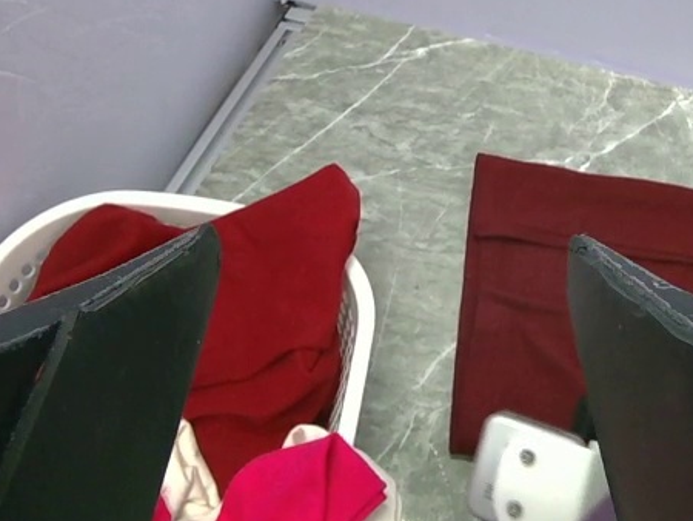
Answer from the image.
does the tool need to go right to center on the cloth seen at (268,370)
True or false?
False.
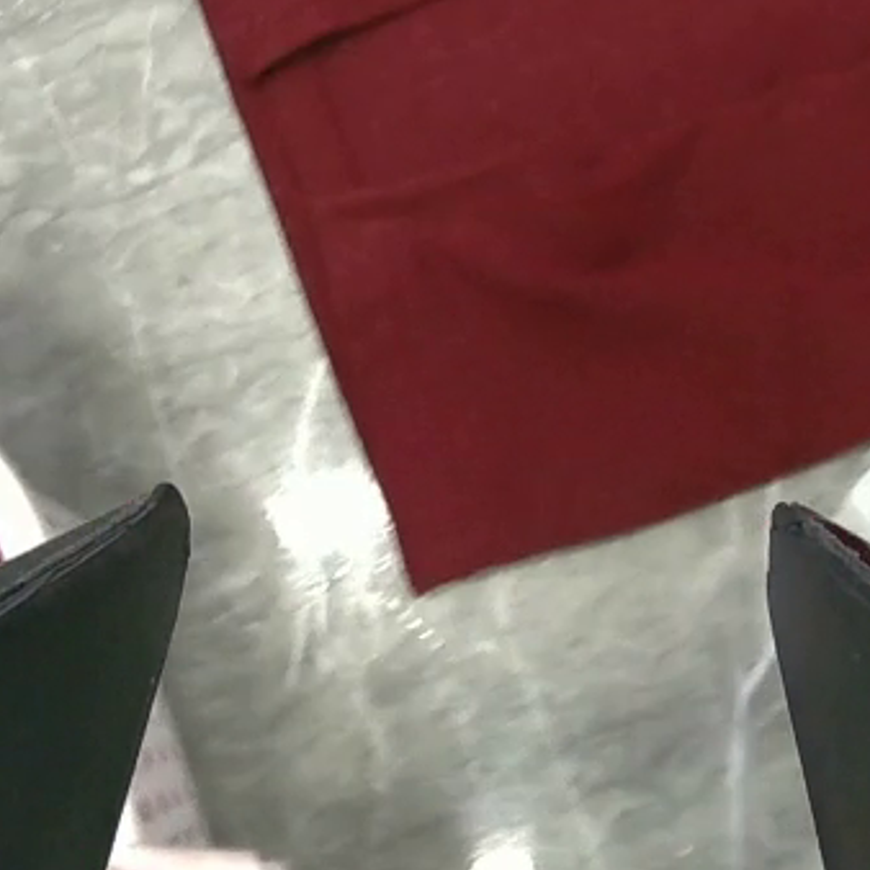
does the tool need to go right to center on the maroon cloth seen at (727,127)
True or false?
True.
